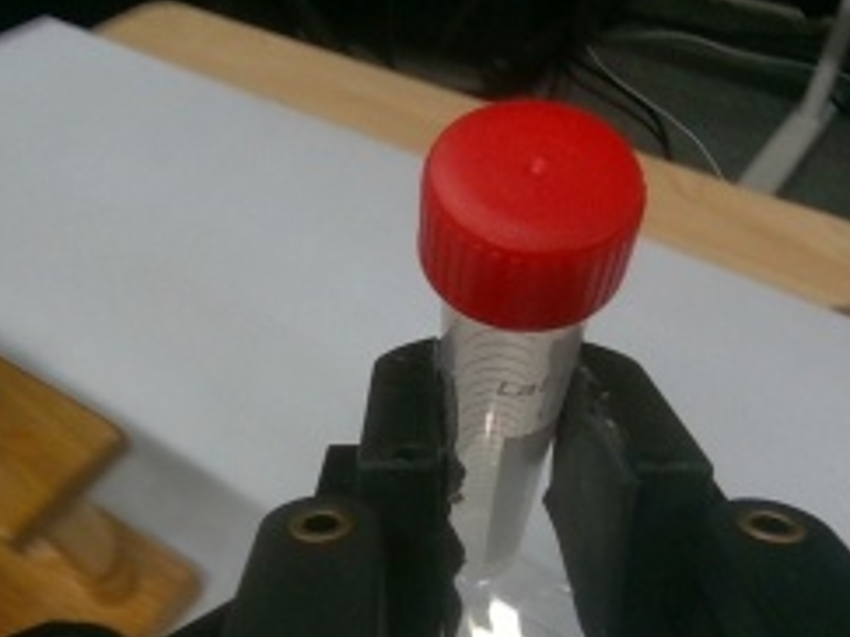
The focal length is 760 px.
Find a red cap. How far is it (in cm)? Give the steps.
Location: (533, 176)
Opposite edges: (531, 103), (531, 327)
Apparent size = 327 - 103 = 224 px
True size: about 1.8 cm
Distance from the camera = focal length * true size / apparent size = 760 * 1.8 / 224 = 6.1 cm
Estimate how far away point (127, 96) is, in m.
0.454
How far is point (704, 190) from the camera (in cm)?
41.7
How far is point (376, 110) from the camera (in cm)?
47.8
